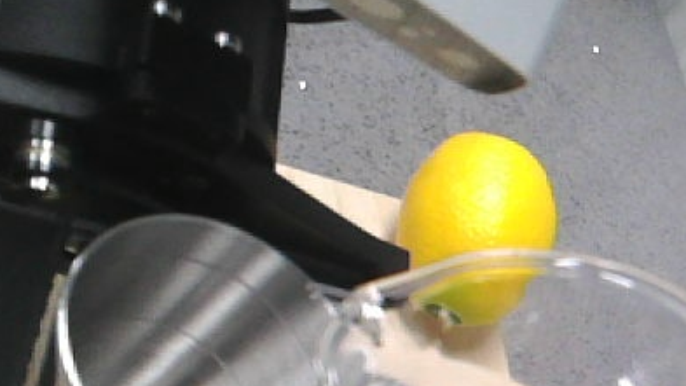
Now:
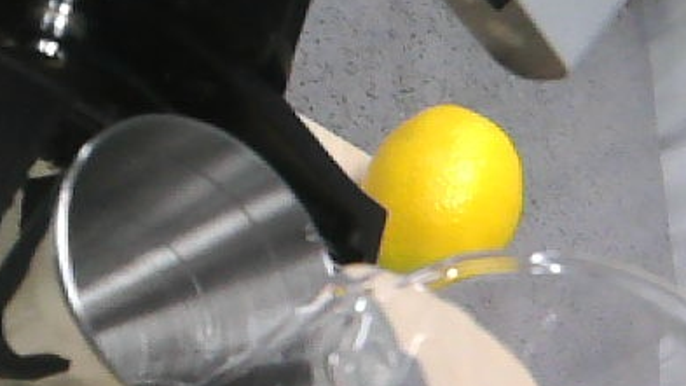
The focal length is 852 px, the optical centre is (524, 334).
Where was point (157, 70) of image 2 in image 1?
[150, 176]
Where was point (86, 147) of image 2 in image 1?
[75, 264]
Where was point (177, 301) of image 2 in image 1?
[207, 382]
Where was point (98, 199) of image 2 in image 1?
[96, 308]
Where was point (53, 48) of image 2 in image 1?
[44, 182]
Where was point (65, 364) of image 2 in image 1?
out of view
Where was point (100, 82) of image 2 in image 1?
[95, 201]
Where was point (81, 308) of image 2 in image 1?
out of view
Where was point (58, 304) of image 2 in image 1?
out of view
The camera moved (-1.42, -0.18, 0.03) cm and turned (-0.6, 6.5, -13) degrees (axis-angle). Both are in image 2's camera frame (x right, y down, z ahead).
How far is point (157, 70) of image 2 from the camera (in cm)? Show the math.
In image 1: (150, 176)
Lens distortion: small
Without the rotation = (150, 176) rotated by (0.6, -6.5, 13) degrees = (78, 61)
Disparity in x = 78 - 157 = -79 px
Pixels from centre = 78 - 524 = -446 px
Depth = (focal length * move right - pixels from centre * move ahead) / disparity = (852 * (-1.42) - (-446) * 0.03) / (-79) = (-1209.84 - (-13.38)) / (-79) = -1196.46 / (-79) = 15.1 cm
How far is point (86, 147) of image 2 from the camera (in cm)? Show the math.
In image 1: (75, 264)
Lens distortion: small
Without the rotation = (75, 264) rotated by (0.6, -6.5, 13) degrees = (-26, 132)
Disparity in x = -26 - 86 = -112 px
Pixels from centre = -26 - 524 = -550 px
Depth = (focal length * move right - pixels from centre * move ahead) / disparity = (852 * (-1.42) - (-550) * 0.03) / (-112) = (-1209.84 - (-16.5)) / (-112) = -1193.34 / (-112) = 10.7 cm
